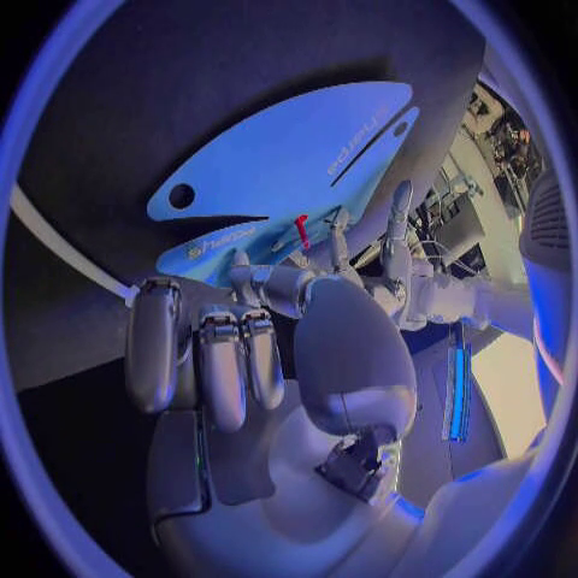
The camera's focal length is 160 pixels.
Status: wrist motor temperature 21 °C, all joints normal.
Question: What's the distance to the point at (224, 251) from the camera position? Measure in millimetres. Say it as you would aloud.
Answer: One hundred forty-nine millimetres

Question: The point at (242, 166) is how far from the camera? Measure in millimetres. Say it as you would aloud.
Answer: Eighty-nine millimetres

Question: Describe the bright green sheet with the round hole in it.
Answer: The sheet with the round hole is blue, not green.

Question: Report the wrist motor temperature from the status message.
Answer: The wrist motor temperature is 21 °C.

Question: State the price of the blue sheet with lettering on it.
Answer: Can't tell from the photo.

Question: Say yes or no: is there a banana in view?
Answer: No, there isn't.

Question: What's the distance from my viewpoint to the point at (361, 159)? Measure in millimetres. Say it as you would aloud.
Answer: One hundred thirty-six millimetres

